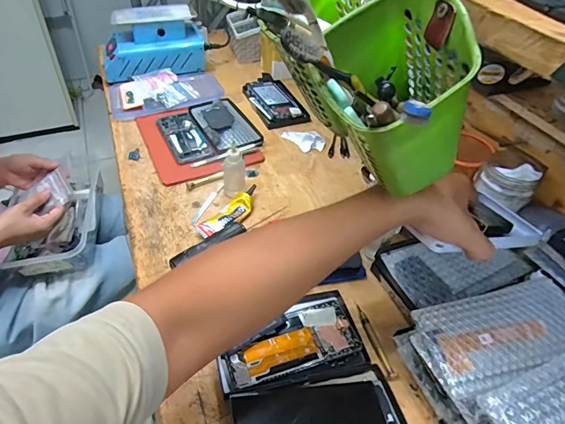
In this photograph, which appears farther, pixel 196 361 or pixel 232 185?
pixel 232 185

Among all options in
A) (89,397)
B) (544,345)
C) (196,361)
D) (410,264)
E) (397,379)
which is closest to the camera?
(89,397)

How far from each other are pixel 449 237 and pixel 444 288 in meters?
0.142

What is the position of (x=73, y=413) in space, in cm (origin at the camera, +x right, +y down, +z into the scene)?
(-11.5, 11.1, 20.8)

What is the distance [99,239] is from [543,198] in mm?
741

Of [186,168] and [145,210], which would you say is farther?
[186,168]

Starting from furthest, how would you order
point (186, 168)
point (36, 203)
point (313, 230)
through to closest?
1. point (186, 168)
2. point (36, 203)
3. point (313, 230)

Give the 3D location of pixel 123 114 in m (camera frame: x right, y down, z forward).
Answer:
(-0.344, -0.211, 0.815)

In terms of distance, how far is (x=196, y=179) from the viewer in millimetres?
692

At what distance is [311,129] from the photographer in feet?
2.613

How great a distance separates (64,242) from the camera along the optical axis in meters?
0.692

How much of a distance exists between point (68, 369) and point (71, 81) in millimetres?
2120

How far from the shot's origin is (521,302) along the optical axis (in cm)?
45.2

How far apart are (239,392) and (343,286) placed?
204mm

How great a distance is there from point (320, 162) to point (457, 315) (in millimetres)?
389

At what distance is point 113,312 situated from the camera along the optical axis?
27.0cm

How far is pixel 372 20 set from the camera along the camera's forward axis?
29.5cm

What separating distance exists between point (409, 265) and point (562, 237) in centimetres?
16.2

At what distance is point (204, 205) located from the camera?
65.6 cm

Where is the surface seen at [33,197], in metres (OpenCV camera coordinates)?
(-0.409, -0.024, 0.608)

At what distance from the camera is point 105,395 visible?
8.91 inches

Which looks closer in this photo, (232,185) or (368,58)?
(368,58)

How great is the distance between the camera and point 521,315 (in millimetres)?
445
